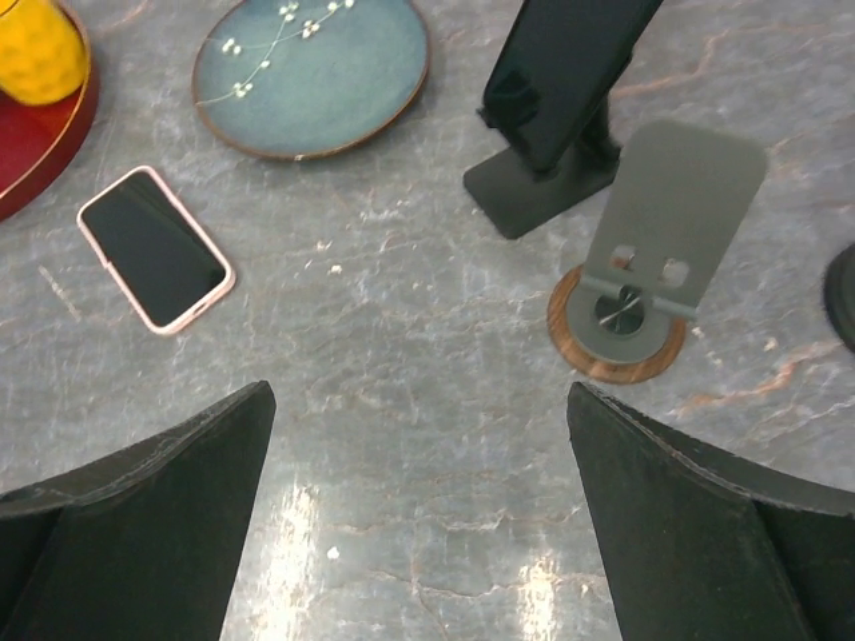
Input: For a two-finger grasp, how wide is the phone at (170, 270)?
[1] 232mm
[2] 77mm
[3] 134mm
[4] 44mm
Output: 2
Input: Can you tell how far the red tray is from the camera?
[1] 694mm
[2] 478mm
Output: 2
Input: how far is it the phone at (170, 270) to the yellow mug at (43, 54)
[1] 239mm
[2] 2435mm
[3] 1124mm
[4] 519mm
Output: 1
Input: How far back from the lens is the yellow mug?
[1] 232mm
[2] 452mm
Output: 2
